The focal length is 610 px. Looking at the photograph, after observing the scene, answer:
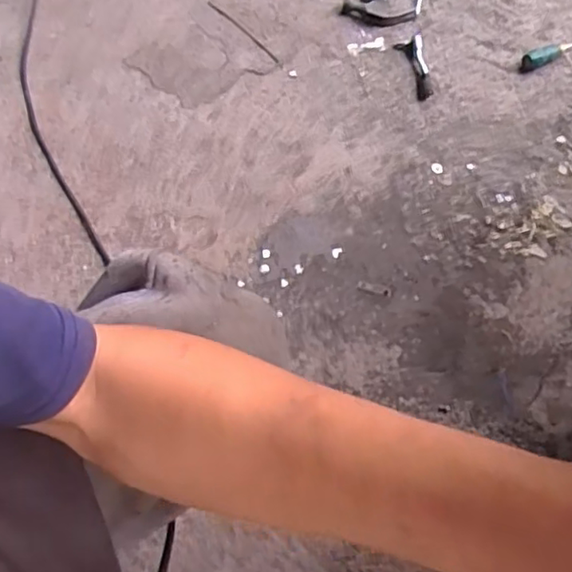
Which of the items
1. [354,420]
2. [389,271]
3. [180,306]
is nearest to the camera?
[354,420]

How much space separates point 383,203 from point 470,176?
0.520ft

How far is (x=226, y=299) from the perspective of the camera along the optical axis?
1.305ft

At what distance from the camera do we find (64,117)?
93.2cm

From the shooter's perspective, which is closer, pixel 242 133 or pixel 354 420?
pixel 354 420

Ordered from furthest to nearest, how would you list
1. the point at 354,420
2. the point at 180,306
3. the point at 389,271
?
1. the point at 389,271
2. the point at 180,306
3. the point at 354,420

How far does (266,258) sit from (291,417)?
0.66 meters

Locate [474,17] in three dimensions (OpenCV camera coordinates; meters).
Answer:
(0.357, -0.512, 1.110)

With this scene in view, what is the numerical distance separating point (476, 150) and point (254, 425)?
0.87 m

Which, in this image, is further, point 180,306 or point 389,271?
point 389,271

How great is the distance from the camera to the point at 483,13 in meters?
1.12

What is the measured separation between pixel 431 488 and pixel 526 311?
76.7 cm

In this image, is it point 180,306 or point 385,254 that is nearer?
point 180,306

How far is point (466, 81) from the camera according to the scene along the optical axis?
1.06 metres

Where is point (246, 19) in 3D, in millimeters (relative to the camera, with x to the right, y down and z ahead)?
(-72, -483, 1043)

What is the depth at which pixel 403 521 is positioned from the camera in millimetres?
229

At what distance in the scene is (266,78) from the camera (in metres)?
1.01

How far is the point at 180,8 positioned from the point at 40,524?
902mm

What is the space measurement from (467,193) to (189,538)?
2.119ft

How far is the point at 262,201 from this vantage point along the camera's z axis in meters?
0.94

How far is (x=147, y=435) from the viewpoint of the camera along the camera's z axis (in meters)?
0.28

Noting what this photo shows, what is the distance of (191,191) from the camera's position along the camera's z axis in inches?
35.55

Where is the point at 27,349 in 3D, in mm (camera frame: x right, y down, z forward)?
(-112, 27, 263)
